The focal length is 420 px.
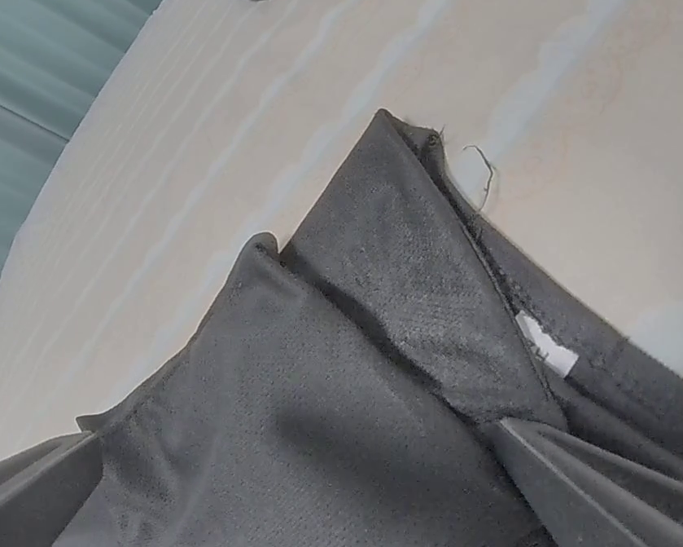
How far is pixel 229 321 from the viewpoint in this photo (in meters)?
0.176

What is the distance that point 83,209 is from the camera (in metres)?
0.512

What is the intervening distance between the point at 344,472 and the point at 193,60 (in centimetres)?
43.6

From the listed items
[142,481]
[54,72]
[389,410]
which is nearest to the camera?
[389,410]

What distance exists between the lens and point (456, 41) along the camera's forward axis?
0.514ft

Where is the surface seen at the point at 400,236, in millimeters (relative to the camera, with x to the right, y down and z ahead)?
(19, -12, 138)

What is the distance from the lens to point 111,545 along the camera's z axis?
17.8cm

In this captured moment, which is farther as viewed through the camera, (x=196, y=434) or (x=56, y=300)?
(x=56, y=300)

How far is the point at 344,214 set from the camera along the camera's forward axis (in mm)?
157

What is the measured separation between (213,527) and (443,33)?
21.5 cm

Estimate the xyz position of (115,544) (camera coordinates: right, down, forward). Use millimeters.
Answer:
(-108, 139, 176)

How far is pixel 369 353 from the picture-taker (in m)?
0.124

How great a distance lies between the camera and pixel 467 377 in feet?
0.366

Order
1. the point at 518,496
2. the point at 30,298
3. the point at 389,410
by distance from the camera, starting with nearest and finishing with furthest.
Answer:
1. the point at 518,496
2. the point at 389,410
3. the point at 30,298

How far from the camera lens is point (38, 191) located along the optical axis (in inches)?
58.81

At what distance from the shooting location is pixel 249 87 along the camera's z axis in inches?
10.65

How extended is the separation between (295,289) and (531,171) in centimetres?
8.8

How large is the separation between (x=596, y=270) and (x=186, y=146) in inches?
11.82

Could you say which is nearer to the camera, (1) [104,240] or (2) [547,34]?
(2) [547,34]

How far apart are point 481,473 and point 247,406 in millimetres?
87

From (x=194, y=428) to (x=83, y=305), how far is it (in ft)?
0.858

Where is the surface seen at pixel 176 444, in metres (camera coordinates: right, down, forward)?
(-0.073, 0.079, 0.177)

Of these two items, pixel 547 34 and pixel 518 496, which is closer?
pixel 518 496
